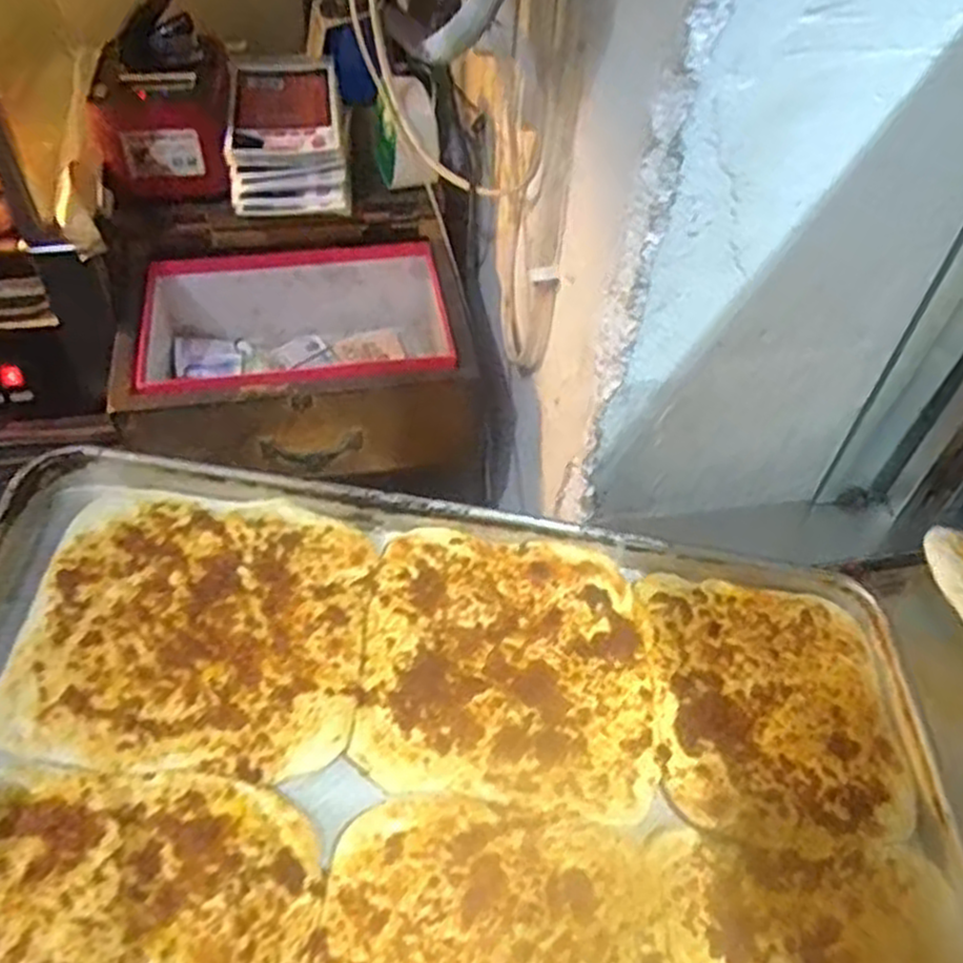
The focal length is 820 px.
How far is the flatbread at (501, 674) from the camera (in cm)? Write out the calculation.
Endpoints: (359, 687), (656, 689)
True size: about 19.0 cm
Size in the image = sqrt((656 - 359)^2 + (689 - 687)^2) = 297 px
Depth = focal length * true size / size in the image = 820 * 19.0 / 297 = 52.5 cm
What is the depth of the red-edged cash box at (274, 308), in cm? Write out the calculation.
Endpoints: (138, 332), (446, 308)
True size: about 32.0 cm
Size in the image = sqrt((446 - 138)^2 + (332 - 308)^2) = 309 px
Depth = focal length * true size / size in the image = 820 * 32.0 / 309 = 84.9 cm
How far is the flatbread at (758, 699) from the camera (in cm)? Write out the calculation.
Endpoints: (774, 589), (774, 850)
True size: about 17.6 cm
Size in the image = 850 - 589 = 261 px
Depth = focal length * true size / size in the image = 820 * 17.6 / 261 = 55.3 cm
